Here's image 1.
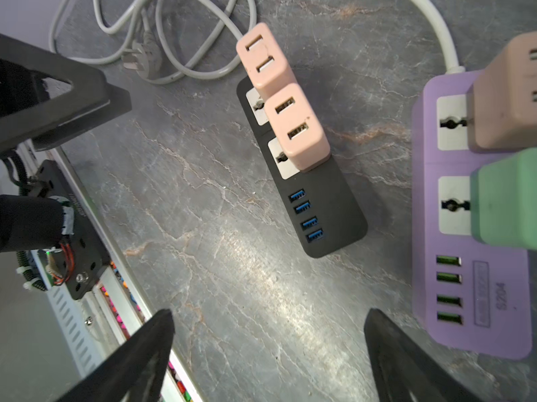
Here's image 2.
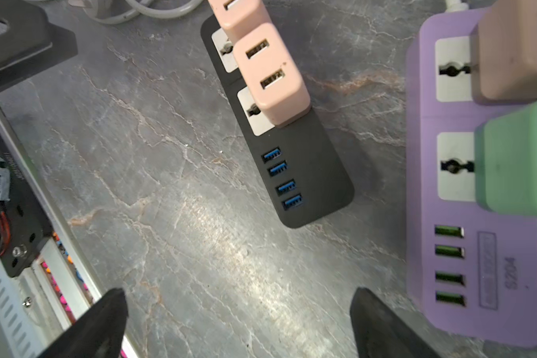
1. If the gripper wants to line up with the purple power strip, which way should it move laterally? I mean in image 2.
right
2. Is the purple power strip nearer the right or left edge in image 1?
right
